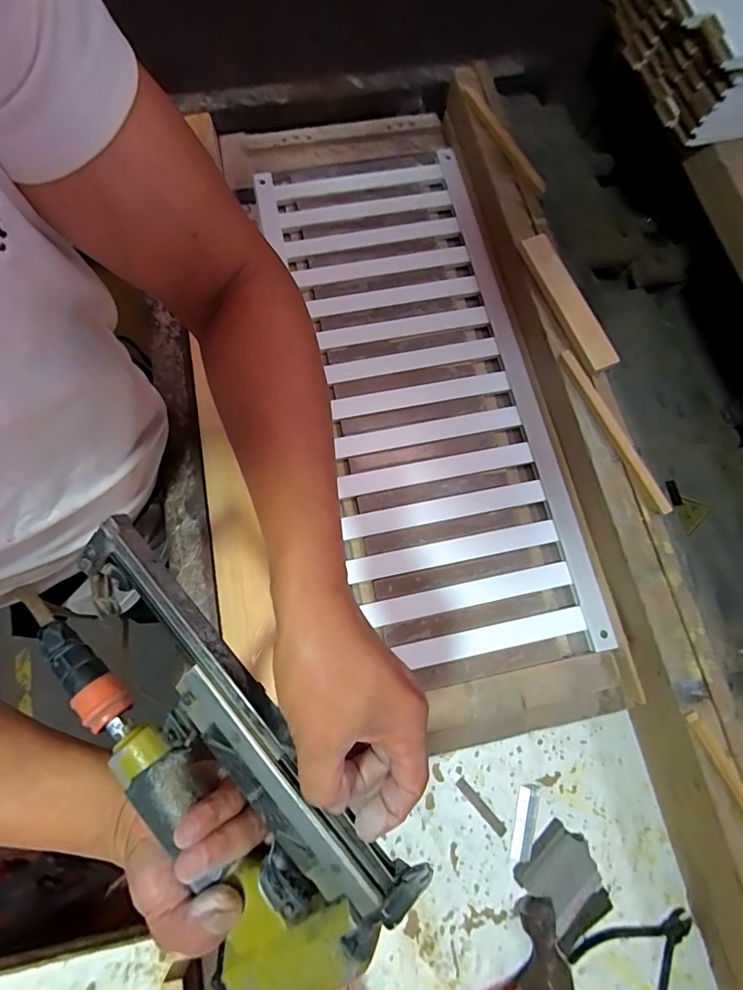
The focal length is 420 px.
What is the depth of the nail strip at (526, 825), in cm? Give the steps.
Edge pixels: (531, 785), (519, 864)
Physical span ≈ 8.0 cm
Span in the image = √((531 - 519)² + (864 - 785)²) = 80 px
Distance = focal length · physical span / span in the image = 420 · 8.0 / 80 = 42.0 cm
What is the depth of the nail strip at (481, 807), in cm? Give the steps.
Edge pixels: (458, 779), (505, 834)
Physical span ≈ 7.2 cm
Span in the image = √((505 - 458)² + (834 - 779)²) = 72 px
Distance = focal length · physical span / span in the image = 420 · 7.2 / 72 = 42.0 cm
